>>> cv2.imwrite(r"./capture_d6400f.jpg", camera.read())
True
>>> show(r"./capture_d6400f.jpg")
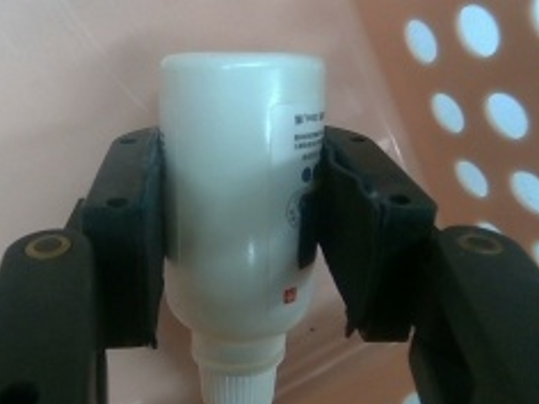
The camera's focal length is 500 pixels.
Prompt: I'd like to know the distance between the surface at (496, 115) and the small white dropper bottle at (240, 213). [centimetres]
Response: The surface at (496, 115) and the small white dropper bottle at (240, 213) sit about 4.7cm from each other.

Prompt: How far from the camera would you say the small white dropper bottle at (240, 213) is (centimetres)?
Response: The camera is separated from the small white dropper bottle at (240, 213) by 9.0cm.

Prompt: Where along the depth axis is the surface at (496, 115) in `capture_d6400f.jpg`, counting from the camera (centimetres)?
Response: By my estimate, the surface at (496, 115) in `capture_d6400f.jpg` is 8.9cm from the camera.

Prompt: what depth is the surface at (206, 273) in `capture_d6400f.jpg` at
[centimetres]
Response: The image puts the surface at (206, 273) in `capture_d6400f.jpg` at a depth of 9.5cm.

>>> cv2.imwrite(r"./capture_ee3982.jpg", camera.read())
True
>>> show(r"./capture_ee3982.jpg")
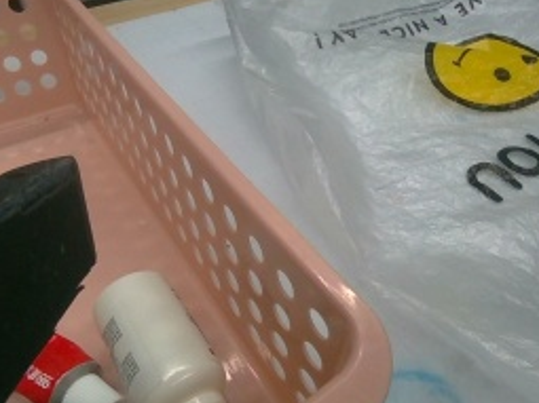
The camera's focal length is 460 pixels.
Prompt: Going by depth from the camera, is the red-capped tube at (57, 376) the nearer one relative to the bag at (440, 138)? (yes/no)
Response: Yes.

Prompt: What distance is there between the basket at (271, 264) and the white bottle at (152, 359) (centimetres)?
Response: The basket at (271, 264) and the white bottle at (152, 359) are 5.5cm apart.

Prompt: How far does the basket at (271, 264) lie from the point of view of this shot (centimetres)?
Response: The range from the camera to the basket at (271, 264) is 12.9cm.

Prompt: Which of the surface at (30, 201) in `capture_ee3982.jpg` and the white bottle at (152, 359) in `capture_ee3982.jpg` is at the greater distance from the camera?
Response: Of the surface at (30, 201) in `capture_ee3982.jpg` and the white bottle at (152, 359) in `capture_ee3982.jpg`, the more remote from the camera is the white bottle at (152, 359) in `capture_ee3982.jpg`.

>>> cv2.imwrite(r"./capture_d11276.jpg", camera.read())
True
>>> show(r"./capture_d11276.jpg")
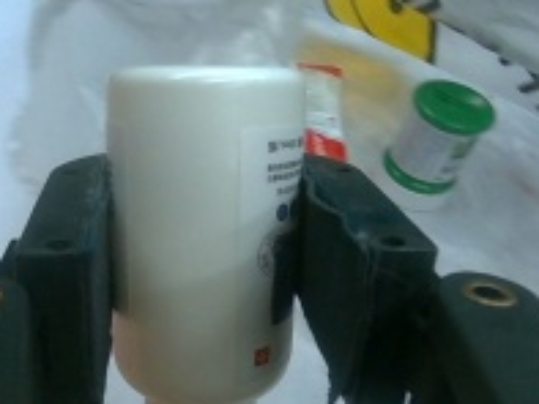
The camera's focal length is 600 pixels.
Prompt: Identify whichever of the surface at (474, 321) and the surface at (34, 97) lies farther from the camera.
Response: Comparing how far the surface at (474, 321) and the surface at (34, 97) are from the camera, the farther is the surface at (34, 97).

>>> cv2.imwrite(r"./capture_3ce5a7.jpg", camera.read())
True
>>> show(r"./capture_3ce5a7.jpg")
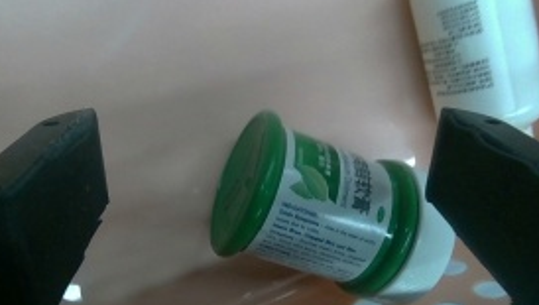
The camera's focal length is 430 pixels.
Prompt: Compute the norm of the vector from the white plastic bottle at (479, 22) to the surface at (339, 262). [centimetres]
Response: Straight-line distance, the white plastic bottle at (479, 22) to the surface at (339, 262): 7.5cm.

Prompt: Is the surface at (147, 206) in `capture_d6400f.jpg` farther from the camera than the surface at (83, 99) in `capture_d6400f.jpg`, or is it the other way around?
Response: Of the surface at (147, 206) in `capture_d6400f.jpg` and the surface at (83, 99) in `capture_d6400f.jpg`, the camera is farther from the surface at (83, 99) in `capture_d6400f.jpg`.

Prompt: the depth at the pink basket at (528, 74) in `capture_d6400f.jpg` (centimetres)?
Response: Looking through the camera, the pink basket at (528, 74) in `capture_d6400f.jpg` is about 7.7cm away.

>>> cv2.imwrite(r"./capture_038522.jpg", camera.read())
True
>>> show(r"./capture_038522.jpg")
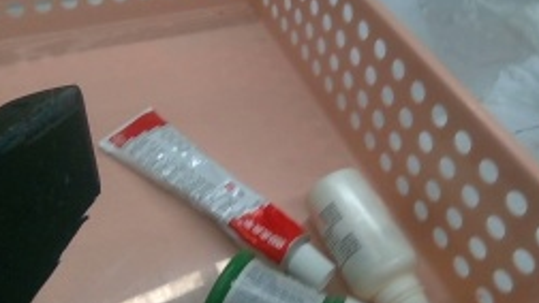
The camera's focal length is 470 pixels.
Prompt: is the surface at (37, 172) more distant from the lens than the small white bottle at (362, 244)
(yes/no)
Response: No.

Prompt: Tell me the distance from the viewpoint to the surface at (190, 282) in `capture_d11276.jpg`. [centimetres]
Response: The camera is separated from the surface at (190, 282) in `capture_d11276.jpg` by 9.2cm.

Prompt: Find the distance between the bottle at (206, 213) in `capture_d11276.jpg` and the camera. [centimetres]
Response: The distance from the camera to the bottle at (206, 213) in `capture_d11276.jpg` comes out to 8.3cm.

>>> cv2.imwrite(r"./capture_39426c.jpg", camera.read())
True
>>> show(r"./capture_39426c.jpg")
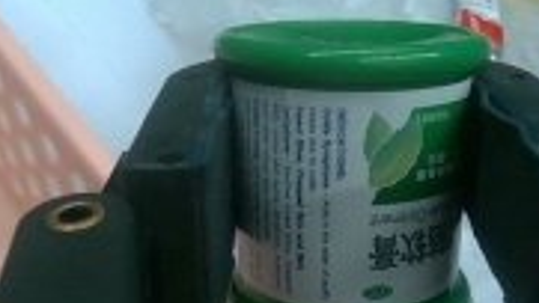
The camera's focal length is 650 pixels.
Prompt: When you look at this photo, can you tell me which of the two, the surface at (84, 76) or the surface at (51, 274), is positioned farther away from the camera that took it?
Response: Comparing the surface at (51, 274) and the surface at (84, 76), the more distant object is the surface at (84, 76).

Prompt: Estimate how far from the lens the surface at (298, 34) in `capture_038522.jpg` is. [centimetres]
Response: The z-distance from the camera to the surface at (298, 34) in `capture_038522.jpg` is 27.7cm.

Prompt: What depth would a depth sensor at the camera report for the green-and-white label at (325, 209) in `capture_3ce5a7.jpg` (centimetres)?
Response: The depth of the green-and-white label at (325, 209) in `capture_3ce5a7.jpg` is 10.3cm.

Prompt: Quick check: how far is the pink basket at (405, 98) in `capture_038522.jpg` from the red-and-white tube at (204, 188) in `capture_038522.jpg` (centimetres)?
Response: distance from the pink basket at (405, 98) in `capture_038522.jpg` to the red-and-white tube at (204, 188) in `capture_038522.jpg` is roughly 9.9cm

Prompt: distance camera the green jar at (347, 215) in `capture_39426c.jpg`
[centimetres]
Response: The green jar at (347, 215) in `capture_39426c.jpg` sits 9.0cm from the camera.

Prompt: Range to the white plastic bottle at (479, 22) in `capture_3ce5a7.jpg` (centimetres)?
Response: Seen from the camera, the white plastic bottle at (479, 22) in `capture_3ce5a7.jpg` lies at a depth of 12.0cm.

